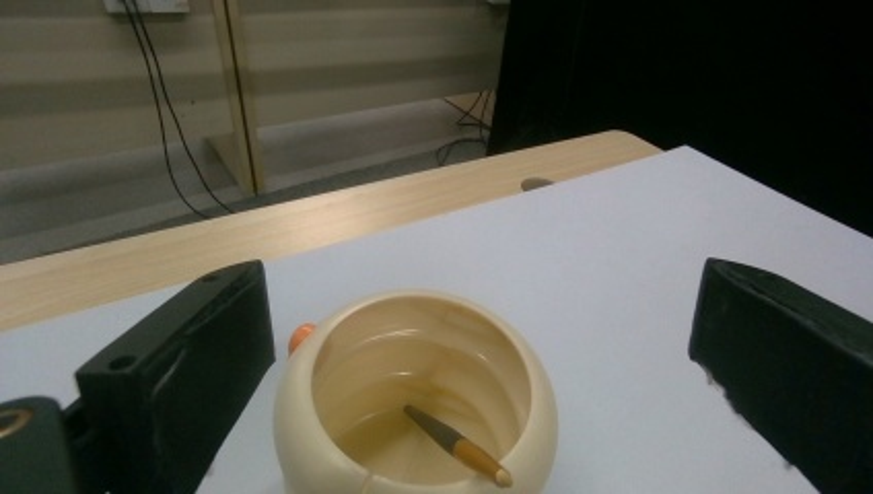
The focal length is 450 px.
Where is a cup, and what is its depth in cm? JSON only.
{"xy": [412, 348], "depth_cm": 20.3}
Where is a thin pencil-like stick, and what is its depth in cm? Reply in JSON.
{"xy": [460, 447], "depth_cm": 14.0}
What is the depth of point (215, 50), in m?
1.20
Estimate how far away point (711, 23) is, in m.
1.01
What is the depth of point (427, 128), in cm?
202.3
